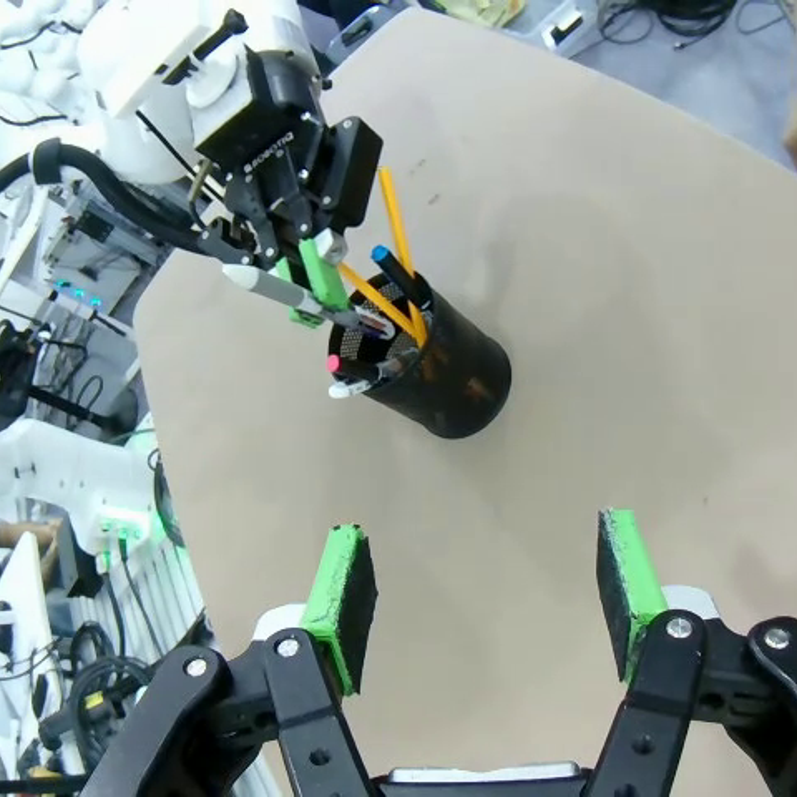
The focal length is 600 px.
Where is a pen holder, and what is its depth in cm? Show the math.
Location: (450, 389)
Opposite edges: (387, 405), (462, 314)
Apparent span = √((462 − 387)² + (405 − 314)²) = 118 px
True span ≈ 7.3 cm
Distance = focal length × true span / apparent span = 600 × 7.3 / 118 = 37.1 cm
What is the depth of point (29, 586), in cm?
87.7
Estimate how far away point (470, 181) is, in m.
0.498
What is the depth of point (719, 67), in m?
1.419
